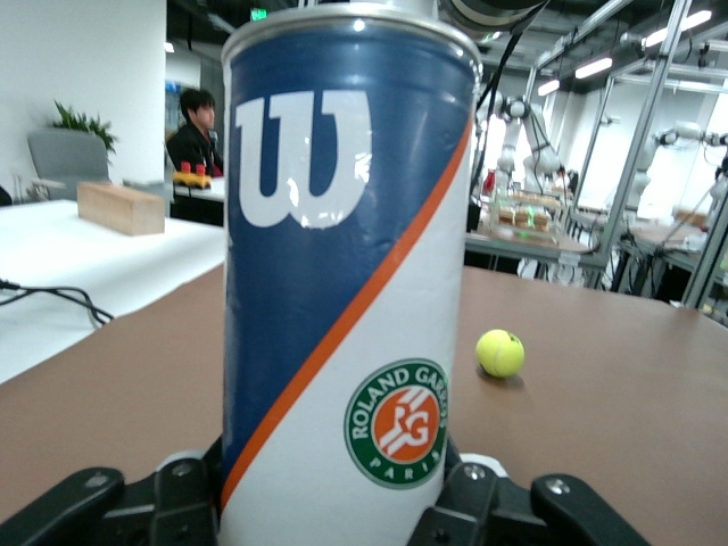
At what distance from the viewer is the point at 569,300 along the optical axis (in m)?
1.091

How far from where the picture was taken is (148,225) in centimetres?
113.0

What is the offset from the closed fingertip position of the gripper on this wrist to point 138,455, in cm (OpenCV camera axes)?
(-19.6, 9.7, 22.9)

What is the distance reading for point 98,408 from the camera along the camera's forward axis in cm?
44.6

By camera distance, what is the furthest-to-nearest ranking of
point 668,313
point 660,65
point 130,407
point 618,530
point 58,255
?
1. point 660,65
2. point 668,313
3. point 58,255
4. point 130,407
5. point 618,530

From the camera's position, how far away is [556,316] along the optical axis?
95.5cm

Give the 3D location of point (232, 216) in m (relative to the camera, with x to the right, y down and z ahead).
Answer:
(-0.033, -0.015, 0.107)

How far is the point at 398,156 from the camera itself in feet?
0.313

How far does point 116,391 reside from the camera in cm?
47.7

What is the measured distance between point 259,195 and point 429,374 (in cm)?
5.7

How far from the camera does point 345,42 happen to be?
9.1cm

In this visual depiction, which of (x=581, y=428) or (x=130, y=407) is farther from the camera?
(x=581, y=428)

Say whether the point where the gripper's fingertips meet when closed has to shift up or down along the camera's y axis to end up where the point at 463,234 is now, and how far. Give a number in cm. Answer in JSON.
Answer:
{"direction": "up", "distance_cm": 7.3}

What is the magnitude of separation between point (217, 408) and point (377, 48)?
0.459m

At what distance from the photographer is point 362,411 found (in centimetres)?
10.0

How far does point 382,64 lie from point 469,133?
0.028 meters

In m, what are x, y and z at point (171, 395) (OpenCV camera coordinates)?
(-0.217, 0.130, 0.485)

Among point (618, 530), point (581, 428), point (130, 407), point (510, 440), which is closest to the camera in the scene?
point (618, 530)

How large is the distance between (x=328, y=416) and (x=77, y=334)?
0.622 metres

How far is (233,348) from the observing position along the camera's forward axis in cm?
10.9

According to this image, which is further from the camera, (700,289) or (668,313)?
(700,289)

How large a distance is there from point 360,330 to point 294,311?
1.5 cm

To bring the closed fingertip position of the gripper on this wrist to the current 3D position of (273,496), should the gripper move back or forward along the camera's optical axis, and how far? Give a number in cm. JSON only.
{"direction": "back", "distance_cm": 6.2}

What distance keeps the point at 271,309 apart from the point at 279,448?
1.27 inches

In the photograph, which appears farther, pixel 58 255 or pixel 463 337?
pixel 58 255

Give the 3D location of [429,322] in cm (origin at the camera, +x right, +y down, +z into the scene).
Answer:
(1.4, 1.0, 10.3)

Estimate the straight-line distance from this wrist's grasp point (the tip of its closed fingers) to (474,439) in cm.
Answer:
37.1
